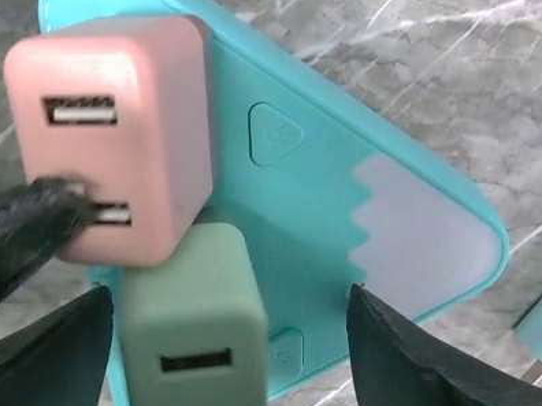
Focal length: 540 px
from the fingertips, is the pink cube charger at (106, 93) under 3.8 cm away no
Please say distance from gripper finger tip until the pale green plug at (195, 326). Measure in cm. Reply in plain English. From the end effector fingertips to the pale green plug at (195, 326) it is 5.6 cm.
